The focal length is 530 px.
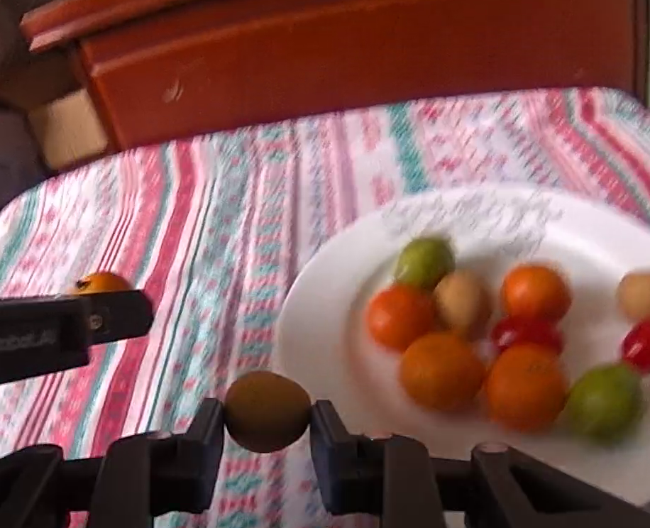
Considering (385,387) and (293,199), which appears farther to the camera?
(293,199)

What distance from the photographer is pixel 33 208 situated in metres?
0.420

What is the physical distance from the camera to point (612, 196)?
299 mm

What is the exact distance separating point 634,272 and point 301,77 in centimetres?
27.5

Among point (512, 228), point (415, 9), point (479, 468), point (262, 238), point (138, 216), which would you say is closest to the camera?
point (479, 468)

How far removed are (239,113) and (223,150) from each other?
0.108ft

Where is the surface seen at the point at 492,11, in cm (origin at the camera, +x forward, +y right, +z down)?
(35.0, 12.9, -18.8)

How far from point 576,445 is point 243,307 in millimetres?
181

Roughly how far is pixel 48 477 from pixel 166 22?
0.361m

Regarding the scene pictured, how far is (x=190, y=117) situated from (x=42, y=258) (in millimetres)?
163

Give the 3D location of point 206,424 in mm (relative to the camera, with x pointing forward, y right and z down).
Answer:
(115, -27, 37)

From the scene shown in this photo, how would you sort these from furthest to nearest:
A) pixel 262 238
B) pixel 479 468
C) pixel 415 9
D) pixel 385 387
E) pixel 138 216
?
pixel 138 216 > pixel 415 9 > pixel 262 238 > pixel 385 387 > pixel 479 468

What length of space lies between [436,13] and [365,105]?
9.2cm

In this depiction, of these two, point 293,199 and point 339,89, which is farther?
point 339,89

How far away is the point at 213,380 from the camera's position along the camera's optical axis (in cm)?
24.5

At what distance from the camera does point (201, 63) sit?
0.376m

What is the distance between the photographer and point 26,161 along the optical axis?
544mm

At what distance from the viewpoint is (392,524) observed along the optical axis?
0.220 ft

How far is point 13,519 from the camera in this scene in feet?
0.186

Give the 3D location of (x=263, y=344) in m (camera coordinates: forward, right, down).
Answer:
(0.258, -0.030, 0.040)

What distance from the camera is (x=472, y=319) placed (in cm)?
21.9

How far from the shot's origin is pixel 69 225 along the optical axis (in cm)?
40.0

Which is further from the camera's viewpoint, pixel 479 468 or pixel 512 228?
pixel 512 228
